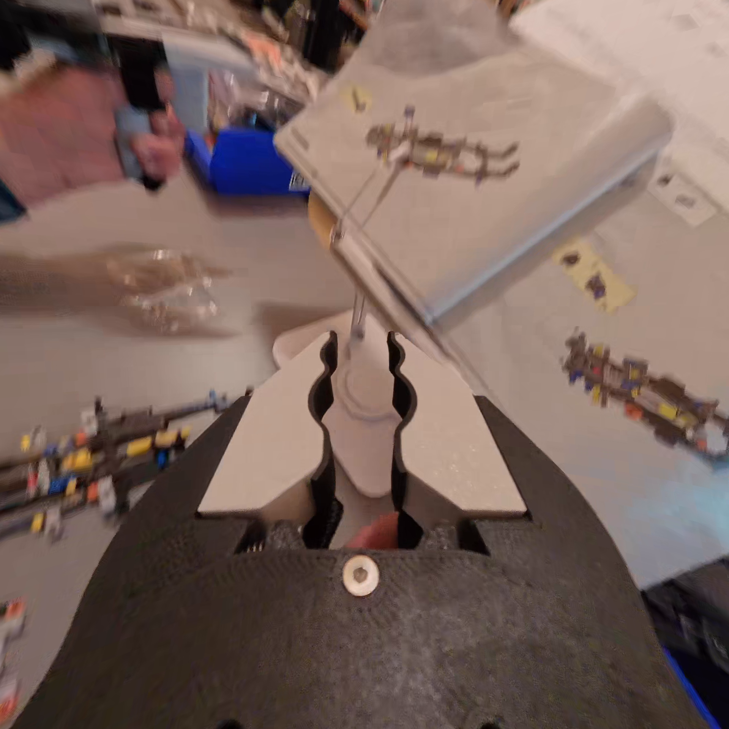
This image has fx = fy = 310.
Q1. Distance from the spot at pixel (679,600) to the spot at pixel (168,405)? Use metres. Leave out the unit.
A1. 0.546

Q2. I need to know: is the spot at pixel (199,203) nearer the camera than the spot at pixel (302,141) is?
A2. no

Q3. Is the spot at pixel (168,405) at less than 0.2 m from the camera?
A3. no

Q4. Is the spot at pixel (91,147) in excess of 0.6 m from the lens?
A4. no

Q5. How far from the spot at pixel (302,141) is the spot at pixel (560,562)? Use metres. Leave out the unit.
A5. 0.344

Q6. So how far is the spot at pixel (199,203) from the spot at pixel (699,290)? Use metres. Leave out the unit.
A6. 0.550

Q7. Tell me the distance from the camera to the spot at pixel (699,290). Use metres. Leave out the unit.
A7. 0.190

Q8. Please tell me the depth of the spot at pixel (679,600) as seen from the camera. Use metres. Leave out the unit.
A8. 0.308

